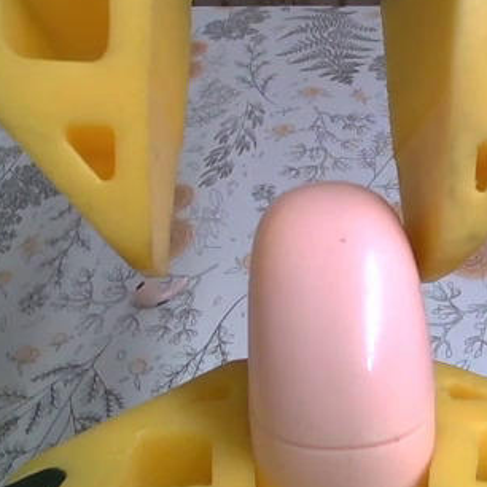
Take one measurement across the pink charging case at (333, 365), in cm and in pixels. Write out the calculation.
Actual span ≈ 1.9 cm
Endpoints: (249, 365), (432, 365)
Apparent span = 432 - 249 = 183 px
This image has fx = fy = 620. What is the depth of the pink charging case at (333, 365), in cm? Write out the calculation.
Depth = focal length * actual span / apparent span = 620 * 1.9 / 183 = 6.4 cm
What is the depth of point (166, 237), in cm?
7.7
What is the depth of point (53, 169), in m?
0.065
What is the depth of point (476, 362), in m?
0.333
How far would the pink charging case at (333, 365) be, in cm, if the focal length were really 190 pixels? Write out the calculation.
Depth = focal length * actual span / apparent span = 190 * 1.9 / 183 = 2.0 cm
